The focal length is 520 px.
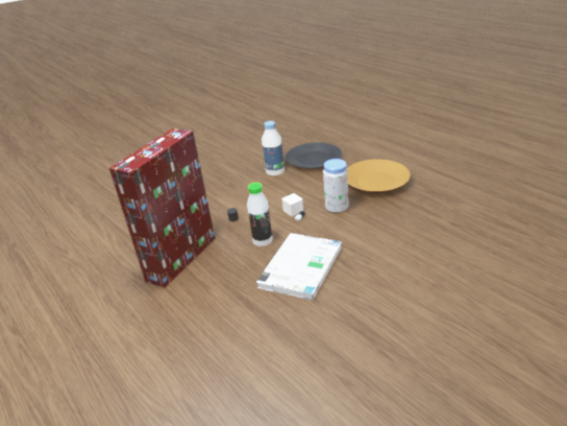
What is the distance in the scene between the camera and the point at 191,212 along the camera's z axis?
117.8 cm

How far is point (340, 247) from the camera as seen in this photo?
3.918 feet

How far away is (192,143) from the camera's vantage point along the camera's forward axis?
1.14 meters

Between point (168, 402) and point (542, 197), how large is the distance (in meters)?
1.02

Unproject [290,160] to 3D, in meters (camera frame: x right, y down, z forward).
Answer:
(0.021, -0.160, 1.577)

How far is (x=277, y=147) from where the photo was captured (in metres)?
1.49

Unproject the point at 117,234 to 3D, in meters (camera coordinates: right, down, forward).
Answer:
(-0.426, 0.055, 1.346)

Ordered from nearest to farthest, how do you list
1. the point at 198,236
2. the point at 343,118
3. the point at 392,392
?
the point at 392,392 < the point at 198,236 < the point at 343,118

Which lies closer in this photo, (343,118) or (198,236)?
(198,236)

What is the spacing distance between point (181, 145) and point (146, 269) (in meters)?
0.28

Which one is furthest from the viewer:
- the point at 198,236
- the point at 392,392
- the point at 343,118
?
the point at 343,118

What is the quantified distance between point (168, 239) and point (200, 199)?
130 millimetres

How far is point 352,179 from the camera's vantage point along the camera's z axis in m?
1.45

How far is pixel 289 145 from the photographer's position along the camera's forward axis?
1.70 m

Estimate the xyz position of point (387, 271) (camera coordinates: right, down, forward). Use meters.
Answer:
(0.226, 0.128, 1.114)

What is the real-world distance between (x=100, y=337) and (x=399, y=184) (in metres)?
0.83

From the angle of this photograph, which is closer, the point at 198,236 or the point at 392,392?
the point at 392,392

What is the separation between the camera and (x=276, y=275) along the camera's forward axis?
3.662 feet

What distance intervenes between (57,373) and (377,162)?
0.98m

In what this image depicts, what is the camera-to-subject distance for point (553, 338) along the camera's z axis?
912mm

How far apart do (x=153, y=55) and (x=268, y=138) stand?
1.58m

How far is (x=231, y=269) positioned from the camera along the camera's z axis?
117.5 centimetres
